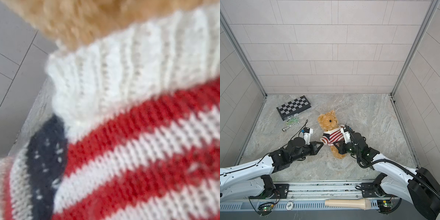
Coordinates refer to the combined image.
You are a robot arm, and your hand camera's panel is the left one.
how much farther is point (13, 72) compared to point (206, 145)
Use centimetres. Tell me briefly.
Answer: 65.4 centimeters.
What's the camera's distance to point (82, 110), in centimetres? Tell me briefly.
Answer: About 6.6 centimeters.
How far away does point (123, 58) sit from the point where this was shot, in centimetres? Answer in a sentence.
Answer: Point (123, 58) sits about 5.7 centimeters away.
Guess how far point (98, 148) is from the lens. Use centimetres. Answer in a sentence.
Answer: I'd say 6.2 centimeters.
